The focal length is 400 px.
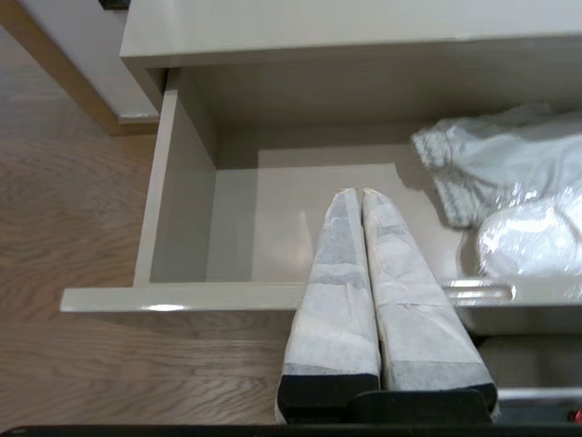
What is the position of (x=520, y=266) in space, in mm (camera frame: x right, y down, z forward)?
(268, 56, 437)

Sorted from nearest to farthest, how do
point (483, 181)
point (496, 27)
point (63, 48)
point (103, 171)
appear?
point (496, 27) < point (483, 181) < point (63, 48) < point (103, 171)

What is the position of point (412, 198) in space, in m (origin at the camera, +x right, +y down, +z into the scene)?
(0.171, -0.028, 0.541)

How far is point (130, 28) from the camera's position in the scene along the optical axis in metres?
0.426

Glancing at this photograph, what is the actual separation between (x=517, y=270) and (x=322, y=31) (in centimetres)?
34.1

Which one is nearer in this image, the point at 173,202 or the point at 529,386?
the point at 173,202

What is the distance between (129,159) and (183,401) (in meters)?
0.650

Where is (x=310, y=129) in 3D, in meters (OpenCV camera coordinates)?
(0.030, -0.135, 0.600)

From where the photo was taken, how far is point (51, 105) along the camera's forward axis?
1.242 metres

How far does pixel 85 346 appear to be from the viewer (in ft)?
3.089

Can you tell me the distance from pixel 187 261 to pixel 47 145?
3.096 ft

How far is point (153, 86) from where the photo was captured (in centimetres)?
45.3

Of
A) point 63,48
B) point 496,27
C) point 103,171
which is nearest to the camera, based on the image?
point 496,27

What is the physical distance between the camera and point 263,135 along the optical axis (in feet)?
1.988

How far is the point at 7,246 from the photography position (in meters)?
1.076

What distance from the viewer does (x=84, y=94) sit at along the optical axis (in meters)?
1.012

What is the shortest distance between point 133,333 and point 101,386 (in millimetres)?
130

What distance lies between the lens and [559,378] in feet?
1.837

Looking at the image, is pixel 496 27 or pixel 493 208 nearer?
pixel 496 27

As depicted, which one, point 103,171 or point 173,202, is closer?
point 173,202

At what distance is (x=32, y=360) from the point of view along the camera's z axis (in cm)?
96.2

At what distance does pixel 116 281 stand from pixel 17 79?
792mm

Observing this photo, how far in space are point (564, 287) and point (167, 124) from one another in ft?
1.331
